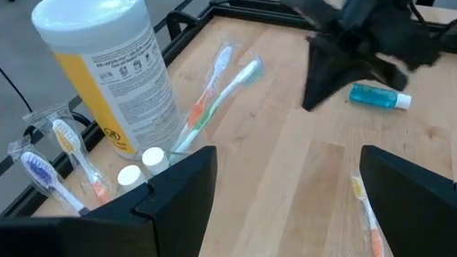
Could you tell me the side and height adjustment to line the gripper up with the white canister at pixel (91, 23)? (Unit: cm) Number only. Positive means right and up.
(-16.6, 3.4)

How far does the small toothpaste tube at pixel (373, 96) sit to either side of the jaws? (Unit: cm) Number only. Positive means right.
16.5

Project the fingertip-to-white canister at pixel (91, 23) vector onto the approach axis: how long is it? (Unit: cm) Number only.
18.1

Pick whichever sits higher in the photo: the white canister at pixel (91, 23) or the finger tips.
the white canister at pixel (91, 23)

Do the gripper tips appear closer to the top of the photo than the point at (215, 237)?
yes

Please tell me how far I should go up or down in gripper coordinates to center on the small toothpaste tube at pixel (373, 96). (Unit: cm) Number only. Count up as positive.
-8.9

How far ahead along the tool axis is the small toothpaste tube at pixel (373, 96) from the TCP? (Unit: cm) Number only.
33.7

